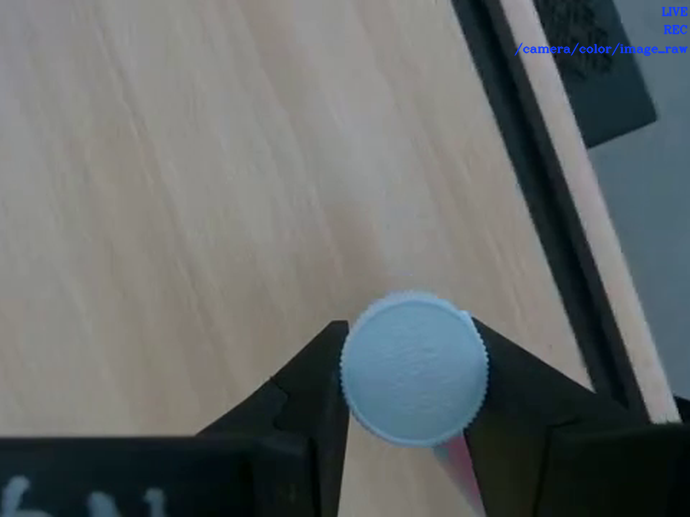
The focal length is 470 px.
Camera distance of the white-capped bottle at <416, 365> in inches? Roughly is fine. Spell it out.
three inches

